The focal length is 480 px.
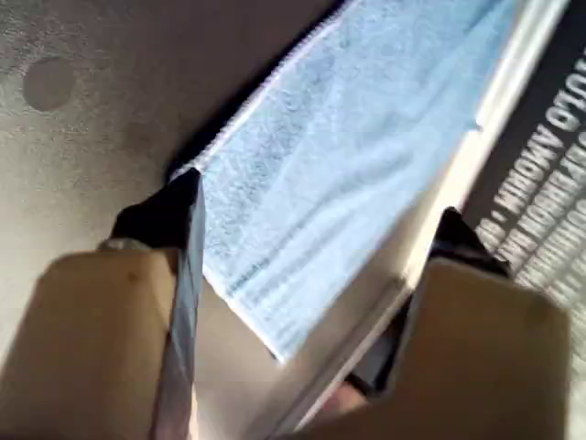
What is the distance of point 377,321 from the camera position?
2.549ft

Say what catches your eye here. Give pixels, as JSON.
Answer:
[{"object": "thin light-blue square fabric cloth", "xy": [366, 137]}]
